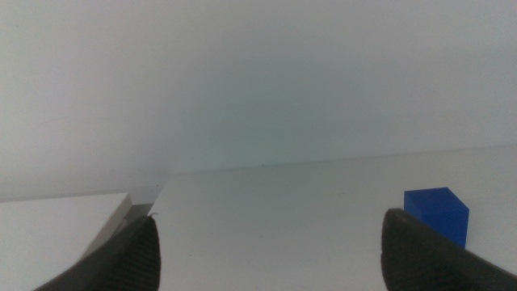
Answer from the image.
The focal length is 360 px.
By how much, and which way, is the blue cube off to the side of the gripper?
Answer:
Right: 18.3 centimeters.
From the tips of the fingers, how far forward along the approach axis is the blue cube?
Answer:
23.8 centimeters.
